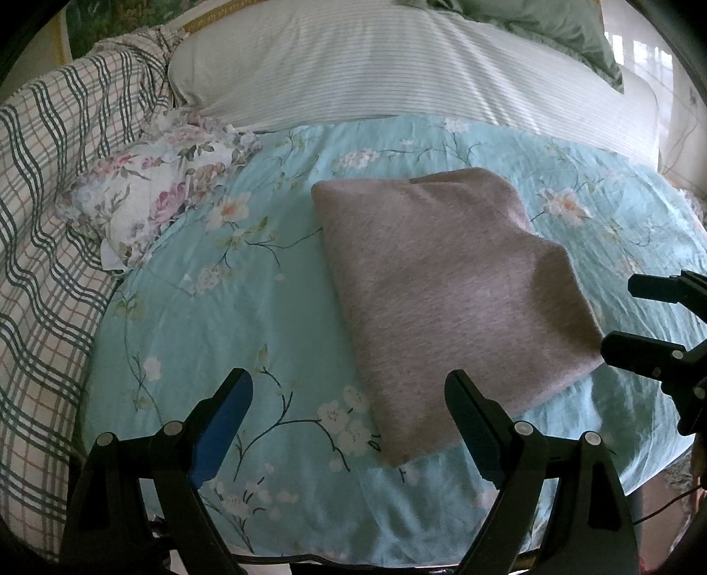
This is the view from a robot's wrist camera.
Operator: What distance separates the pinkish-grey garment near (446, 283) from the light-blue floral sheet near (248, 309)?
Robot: ~8.0 inches.
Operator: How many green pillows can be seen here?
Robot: There is one green pillow.
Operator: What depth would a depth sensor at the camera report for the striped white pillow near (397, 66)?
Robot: ~16.2 inches.
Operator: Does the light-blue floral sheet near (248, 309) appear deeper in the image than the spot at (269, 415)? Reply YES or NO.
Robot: YES.
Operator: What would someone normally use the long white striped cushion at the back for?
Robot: It is normally used to rest or support the head or back.
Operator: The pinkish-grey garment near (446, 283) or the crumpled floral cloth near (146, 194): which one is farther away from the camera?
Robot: The crumpled floral cloth.
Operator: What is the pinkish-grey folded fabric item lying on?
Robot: It is lying on a light-blue sheet with a floral pattern.
